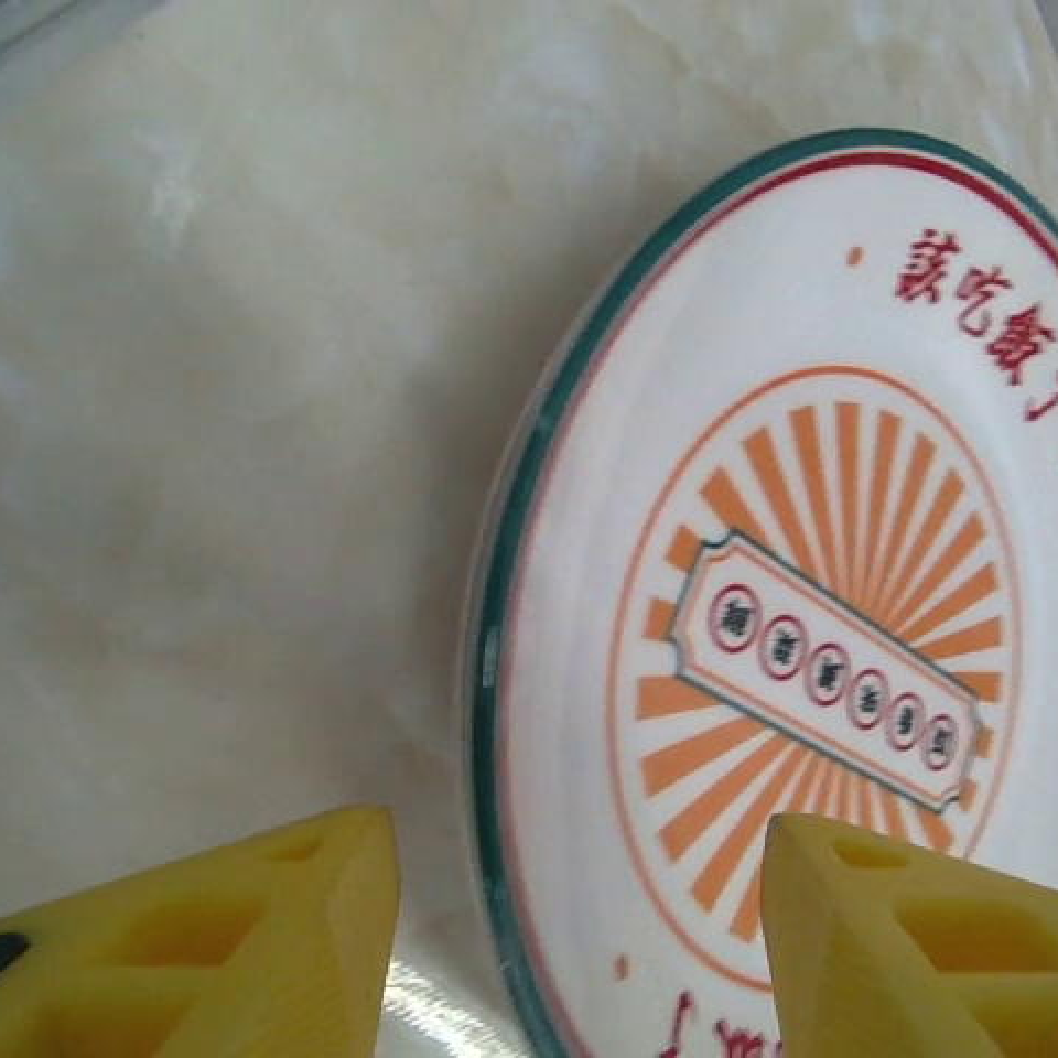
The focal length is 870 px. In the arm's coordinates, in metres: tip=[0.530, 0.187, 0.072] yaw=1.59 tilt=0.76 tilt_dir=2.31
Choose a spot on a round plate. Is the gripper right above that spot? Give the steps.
Round plate: at (832, 618)
Spot straight below the gripper: (393, 760)
Gap right in the picture ≈ 0.095 m
Gap up in the picture ≈ 0.018 m
Picture right, in the arm's axes = (cos(yaw), sin(yaw)) = (cos(1.59), sin(1.59)) = (-0.019, 1.000)
Picture up, in the arm's axes = (-sin(yaw), cos(yaw)) = (-1.000, -0.019)
Move = gap right * picture right + gap up * picture up = 0.095 * (-0.019, 1.000) + 0.018 * (-1.000, -0.019) = (-0.020, 0.095) m
Goal = tip + move = (0.530, 0.187) + (-0.020, 0.095) = (0.510, 0.282) m
Length of the move = sqrt((-0.020)^2 + 0.095^2) = 0.097 m
Lined up (within 0.02 m)? 0.097 >= 0.02, so no
